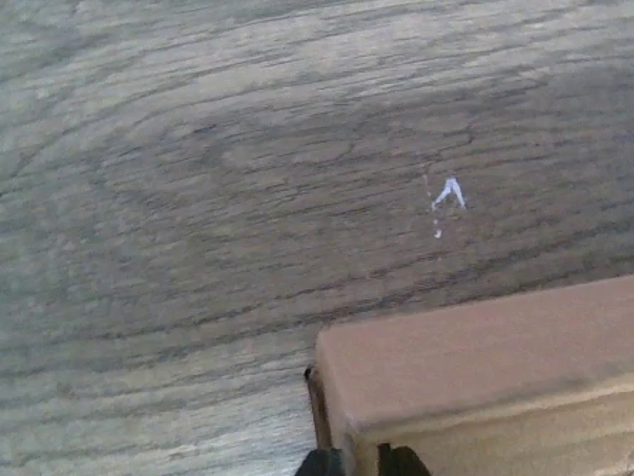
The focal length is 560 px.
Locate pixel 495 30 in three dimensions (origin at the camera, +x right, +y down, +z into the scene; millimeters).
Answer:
(69, -80, 216)

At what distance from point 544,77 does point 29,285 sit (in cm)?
20.3

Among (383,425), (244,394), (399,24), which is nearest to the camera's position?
(383,425)

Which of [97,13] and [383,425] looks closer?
[383,425]

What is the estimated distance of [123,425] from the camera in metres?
0.19

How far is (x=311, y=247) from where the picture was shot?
0.20 m

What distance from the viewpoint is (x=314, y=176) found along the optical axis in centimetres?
20.6

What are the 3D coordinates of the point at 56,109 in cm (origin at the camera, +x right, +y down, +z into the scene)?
(-9.2, -4.5, 20.7)

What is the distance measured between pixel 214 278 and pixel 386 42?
109 millimetres

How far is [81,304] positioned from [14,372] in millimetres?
32

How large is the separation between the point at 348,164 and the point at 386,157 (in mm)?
15

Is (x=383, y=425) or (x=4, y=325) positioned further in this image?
(x=4, y=325)

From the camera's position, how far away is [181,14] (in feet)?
0.70

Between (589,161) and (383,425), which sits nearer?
(383,425)

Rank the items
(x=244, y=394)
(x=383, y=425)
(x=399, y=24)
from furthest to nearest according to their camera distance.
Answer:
1. (x=399, y=24)
2. (x=244, y=394)
3. (x=383, y=425)

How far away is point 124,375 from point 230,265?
0.171 feet

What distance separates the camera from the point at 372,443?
0.09 m

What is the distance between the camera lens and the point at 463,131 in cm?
21.0

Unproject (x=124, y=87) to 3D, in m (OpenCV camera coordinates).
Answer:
(-0.068, -0.053, 0.208)

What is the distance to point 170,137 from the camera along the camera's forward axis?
0.677 ft

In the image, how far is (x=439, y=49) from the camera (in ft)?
0.70

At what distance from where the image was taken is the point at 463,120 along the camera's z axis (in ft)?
0.69
